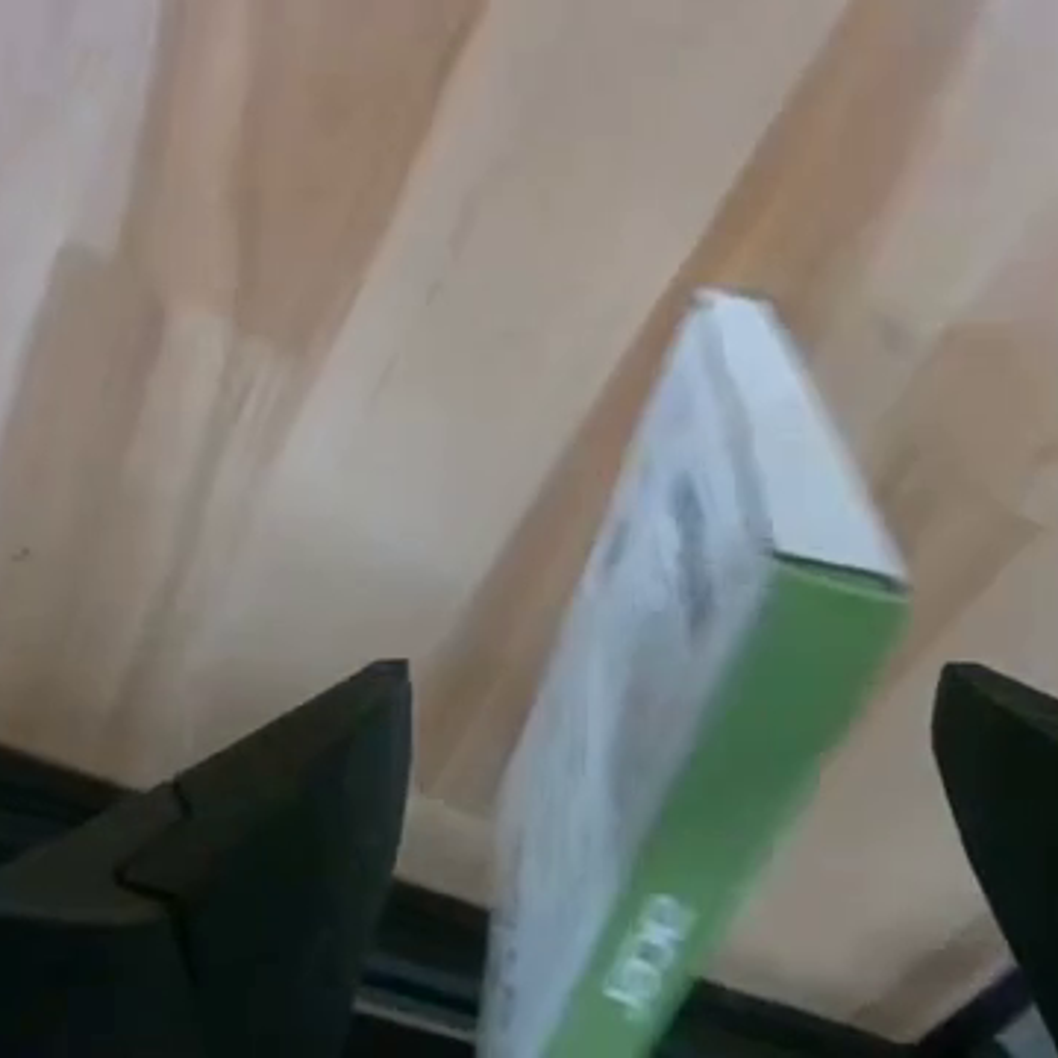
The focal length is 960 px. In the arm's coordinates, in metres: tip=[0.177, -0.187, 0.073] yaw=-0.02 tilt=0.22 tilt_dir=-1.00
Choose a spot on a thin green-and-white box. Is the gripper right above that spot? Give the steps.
Thin green-and-white box: pixel (709, 692)
Spot straight below the gripper: (680, 704)
Offset right in the picture: about 0.000 m
Offset up in the picture: about 0.011 m
Picture right, in the arm's axes = (cos(yaw), sin(yaw)) = (cos(-0.02), sin(-0.02)) = (1.000, -0.020)
Picture up, in the arm's axes = (-sin(yaw), cos(yaw)) = (0.020, 1.000)
Move = offset right * picture right + offset up * picture up = 0.000 * (1.000, -0.020) + 0.011 * (0.020, 1.000) = (0.000, 0.011) m
Goal = tip + move = (0.177, -0.187) + (0.000, 0.011) = (0.177, -0.176) m
Length of the move = sqrt(0.000^2 + 0.011^2) = 0.011 m
Lined up (within 0.02 m)? 0.011 < 0.02, so yes
